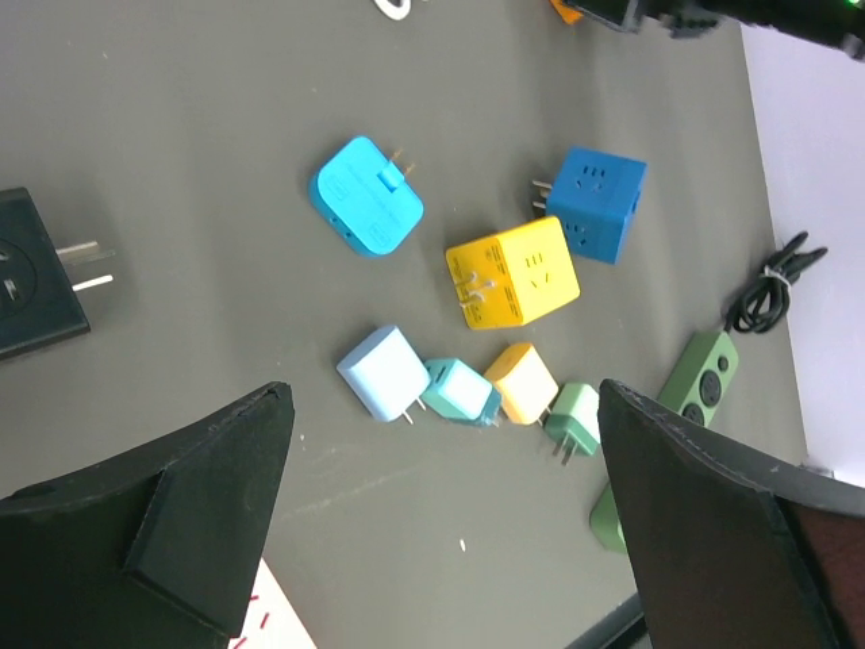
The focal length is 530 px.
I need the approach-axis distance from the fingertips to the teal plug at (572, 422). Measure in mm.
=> 123
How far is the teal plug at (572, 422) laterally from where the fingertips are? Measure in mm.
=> 100 to the right
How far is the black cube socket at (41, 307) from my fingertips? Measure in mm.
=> 159
